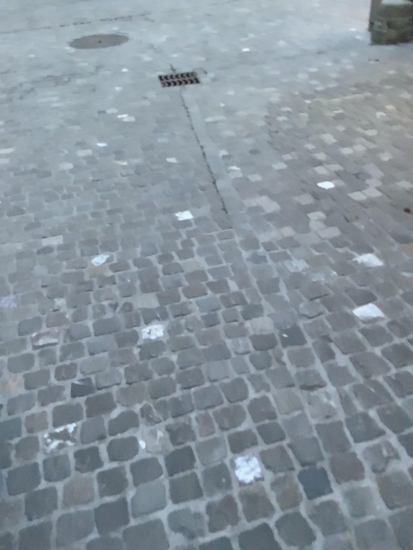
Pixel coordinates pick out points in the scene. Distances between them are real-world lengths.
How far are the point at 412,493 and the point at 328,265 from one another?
1.10m

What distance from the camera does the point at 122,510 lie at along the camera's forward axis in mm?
1418

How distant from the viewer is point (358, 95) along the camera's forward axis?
169 inches

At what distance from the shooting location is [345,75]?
191 inches

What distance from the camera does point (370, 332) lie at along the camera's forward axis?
1941 mm

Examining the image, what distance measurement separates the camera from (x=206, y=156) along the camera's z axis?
3.48m

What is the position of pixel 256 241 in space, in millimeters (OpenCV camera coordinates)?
(244, -165, 2546)

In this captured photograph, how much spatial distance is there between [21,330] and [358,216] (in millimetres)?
1692

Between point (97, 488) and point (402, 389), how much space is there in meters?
0.99

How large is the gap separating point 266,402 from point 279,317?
44 cm

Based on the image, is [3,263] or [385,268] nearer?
[385,268]

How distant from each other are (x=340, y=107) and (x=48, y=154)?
2.26 m

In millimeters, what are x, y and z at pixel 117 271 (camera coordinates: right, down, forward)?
(-406, -19, 2391)

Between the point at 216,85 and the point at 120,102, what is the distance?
938mm

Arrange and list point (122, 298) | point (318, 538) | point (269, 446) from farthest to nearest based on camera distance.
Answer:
point (122, 298) > point (269, 446) > point (318, 538)

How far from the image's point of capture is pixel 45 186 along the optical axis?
3238 millimetres

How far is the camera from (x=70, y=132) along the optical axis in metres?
4.07

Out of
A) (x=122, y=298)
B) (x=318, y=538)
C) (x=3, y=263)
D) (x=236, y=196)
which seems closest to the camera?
(x=318, y=538)

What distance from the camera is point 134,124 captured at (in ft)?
13.5

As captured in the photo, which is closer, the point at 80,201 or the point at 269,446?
the point at 269,446

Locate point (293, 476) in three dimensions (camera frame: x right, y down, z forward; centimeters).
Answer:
(24, 56, 148)

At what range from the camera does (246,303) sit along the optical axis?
7.05 feet

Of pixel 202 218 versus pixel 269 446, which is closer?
pixel 269 446
